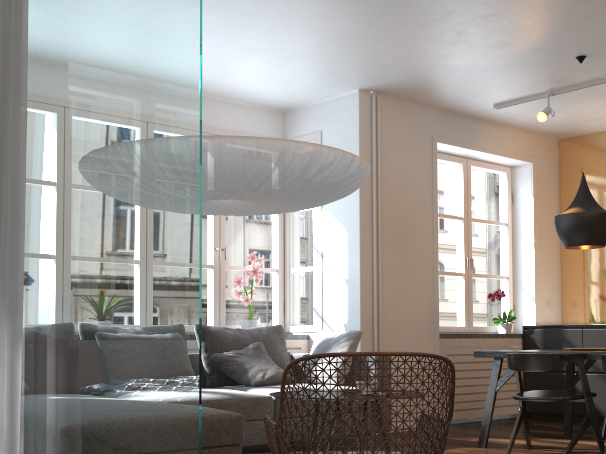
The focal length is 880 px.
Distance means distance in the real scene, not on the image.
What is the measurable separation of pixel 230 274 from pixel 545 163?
47543mm

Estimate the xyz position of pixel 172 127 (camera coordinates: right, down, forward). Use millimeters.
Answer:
(-408, -309, 2804)

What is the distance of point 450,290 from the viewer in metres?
52.5

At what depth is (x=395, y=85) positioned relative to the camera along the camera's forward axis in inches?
282

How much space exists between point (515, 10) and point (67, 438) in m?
3.84

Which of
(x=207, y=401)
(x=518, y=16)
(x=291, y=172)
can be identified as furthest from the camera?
(x=518, y=16)

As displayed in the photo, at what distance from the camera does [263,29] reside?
19.3 feet

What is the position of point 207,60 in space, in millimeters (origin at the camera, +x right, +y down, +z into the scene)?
(-691, -1201, 6531)

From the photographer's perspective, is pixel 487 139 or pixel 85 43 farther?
pixel 487 139

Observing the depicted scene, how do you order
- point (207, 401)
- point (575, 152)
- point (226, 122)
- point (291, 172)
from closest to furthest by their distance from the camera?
point (291, 172) → point (207, 401) → point (226, 122) → point (575, 152)

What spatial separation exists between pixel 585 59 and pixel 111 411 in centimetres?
482

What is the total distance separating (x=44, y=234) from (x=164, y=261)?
89 centimetres

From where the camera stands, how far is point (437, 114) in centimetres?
788

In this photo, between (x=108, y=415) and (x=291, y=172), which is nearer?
(x=108, y=415)

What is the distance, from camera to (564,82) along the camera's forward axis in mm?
7085

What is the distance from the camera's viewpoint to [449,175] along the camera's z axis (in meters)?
54.2

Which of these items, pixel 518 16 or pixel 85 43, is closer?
pixel 85 43

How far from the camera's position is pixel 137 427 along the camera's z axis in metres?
2.84

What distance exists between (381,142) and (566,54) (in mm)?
1658

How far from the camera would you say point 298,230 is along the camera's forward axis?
33.9 meters

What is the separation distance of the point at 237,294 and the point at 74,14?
164 inches

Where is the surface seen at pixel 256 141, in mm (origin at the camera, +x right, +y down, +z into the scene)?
(-201, -368, 3877)

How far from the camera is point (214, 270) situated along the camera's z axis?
7.30 meters
